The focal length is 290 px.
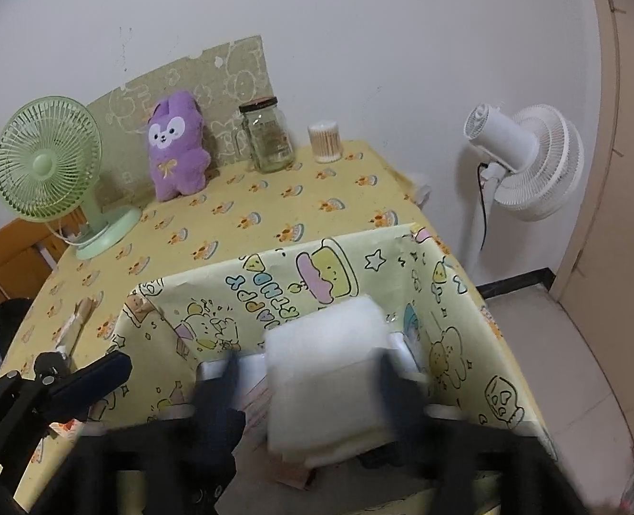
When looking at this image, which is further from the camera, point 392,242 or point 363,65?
point 363,65

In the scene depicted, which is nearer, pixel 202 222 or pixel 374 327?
pixel 374 327

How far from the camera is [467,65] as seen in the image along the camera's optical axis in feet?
1.741

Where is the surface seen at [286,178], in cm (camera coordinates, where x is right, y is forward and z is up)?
(-5.3, 50.3, 13.9)

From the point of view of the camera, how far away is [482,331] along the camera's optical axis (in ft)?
0.357

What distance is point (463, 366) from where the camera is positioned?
119 mm

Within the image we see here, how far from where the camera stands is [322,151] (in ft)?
1.741

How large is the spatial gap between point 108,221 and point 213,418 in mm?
592

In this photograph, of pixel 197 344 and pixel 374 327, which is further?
pixel 197 344

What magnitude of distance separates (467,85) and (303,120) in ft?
1.378

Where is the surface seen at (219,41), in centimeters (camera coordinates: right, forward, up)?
(-19.4, 46.0, 45.2)

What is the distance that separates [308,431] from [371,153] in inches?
20.47

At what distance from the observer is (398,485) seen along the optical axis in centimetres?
12.8

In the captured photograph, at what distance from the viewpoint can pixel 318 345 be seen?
5.94 inches

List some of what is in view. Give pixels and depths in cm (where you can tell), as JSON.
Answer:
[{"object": "white foam block", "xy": [325, 373], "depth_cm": 13.8}, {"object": "cotton swab tub", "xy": [326, 141], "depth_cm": 51.4}, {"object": "green desk fan", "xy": [51, 168]}, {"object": "white floor fan", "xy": [530, 158], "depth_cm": 47.7}, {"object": "yellow cartoon-print box", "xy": [463, 334], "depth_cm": 12.0}, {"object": "purple plush bunny", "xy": [177, 146], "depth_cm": 49.5}]

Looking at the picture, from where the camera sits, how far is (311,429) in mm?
118

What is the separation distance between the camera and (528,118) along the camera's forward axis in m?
0.488

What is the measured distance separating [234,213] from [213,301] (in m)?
0.283
